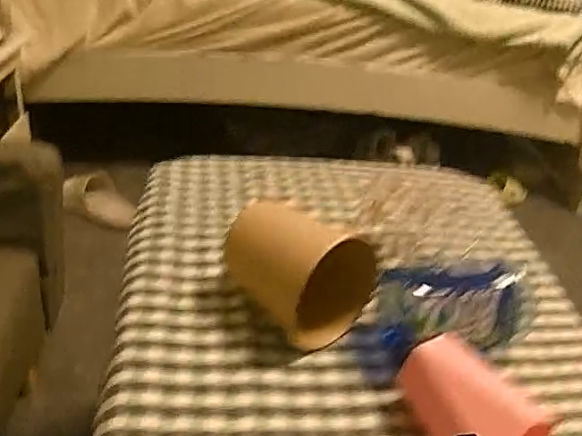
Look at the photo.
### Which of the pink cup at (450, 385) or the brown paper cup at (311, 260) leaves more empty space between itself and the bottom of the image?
The brown paper cup

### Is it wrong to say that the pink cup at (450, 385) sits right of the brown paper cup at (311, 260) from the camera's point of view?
No

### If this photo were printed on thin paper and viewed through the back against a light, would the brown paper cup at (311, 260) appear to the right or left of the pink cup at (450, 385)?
Right

